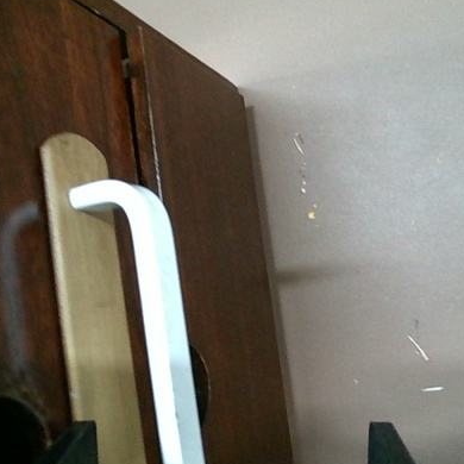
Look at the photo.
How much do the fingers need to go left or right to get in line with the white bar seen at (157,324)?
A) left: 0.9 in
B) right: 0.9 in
A
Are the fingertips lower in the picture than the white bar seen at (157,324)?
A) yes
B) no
A
